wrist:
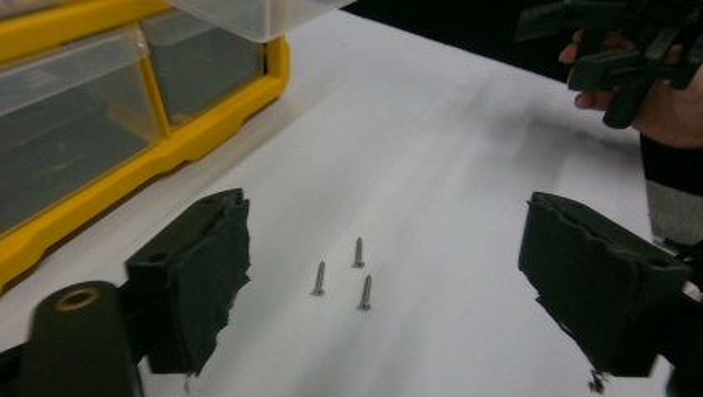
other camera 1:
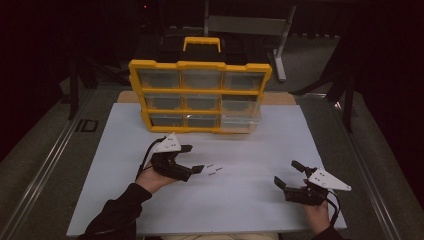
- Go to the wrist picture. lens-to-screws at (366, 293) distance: 22.1 centimetres
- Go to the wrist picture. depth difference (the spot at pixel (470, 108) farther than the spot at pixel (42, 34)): 22.4 centimetres
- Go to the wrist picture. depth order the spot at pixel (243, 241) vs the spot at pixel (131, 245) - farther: the spot at pixel (131, 245)
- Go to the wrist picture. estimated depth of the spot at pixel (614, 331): 6.8 centimetres
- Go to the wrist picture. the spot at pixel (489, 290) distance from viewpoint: 23.6 centimetres
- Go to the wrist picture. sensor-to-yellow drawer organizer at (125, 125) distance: 22.5 centimetres
